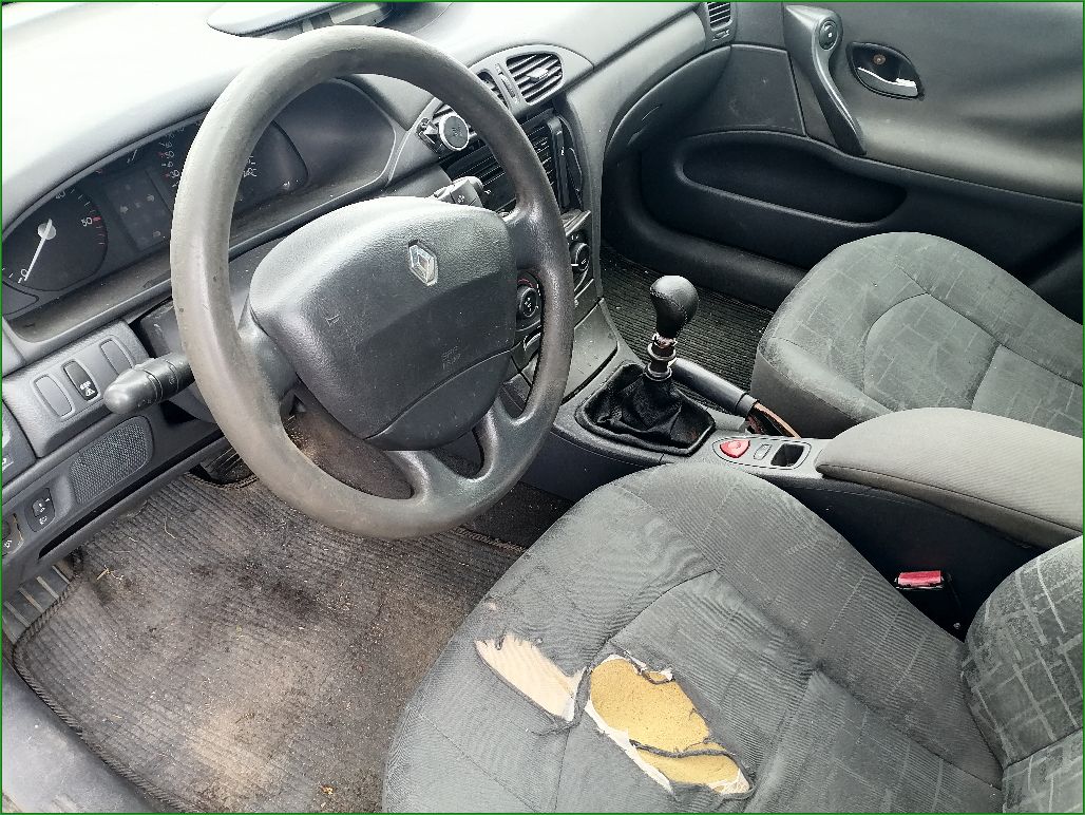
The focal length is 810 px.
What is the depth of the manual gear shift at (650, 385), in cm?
94.9
